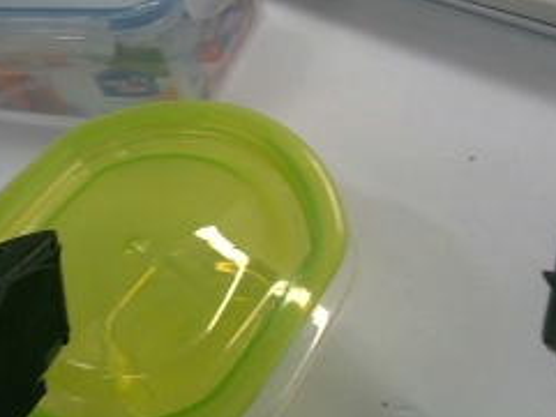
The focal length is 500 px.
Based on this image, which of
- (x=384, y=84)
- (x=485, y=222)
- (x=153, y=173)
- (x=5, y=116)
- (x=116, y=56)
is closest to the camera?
(x=153, y=173)

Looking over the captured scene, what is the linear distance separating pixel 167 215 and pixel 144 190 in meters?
0.012

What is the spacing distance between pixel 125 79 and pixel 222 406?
145 mm

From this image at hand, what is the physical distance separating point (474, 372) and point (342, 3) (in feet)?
0.709

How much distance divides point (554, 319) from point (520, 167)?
12.0 centimetres

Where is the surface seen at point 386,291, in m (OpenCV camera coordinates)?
(0.037, 0.029, 0.174)

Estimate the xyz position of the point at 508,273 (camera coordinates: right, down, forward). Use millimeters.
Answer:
(77, 22, 170)

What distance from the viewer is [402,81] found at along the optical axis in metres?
0.239

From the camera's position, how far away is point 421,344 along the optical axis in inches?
6.29

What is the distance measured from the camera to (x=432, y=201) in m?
0.193

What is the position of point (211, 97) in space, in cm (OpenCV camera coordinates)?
(-3.4, -5.5, 25.0)

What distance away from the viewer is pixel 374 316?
16.8 cm

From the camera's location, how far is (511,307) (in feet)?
0.532

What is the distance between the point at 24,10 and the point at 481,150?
0.196 m

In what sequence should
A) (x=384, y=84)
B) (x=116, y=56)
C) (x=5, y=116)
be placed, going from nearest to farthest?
(x=116, y=56) < (x=384, y=84) < (x=5, y=116)

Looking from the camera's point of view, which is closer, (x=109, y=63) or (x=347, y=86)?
(x=109, y=63)

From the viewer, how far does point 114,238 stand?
0.431 feet

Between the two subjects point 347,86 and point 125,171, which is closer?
point 125,171

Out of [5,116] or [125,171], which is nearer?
[125,171]

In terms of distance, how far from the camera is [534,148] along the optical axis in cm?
20.1

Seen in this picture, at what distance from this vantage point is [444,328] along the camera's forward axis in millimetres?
162

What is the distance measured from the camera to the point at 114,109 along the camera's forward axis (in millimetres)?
241

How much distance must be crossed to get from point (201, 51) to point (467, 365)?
167 mm
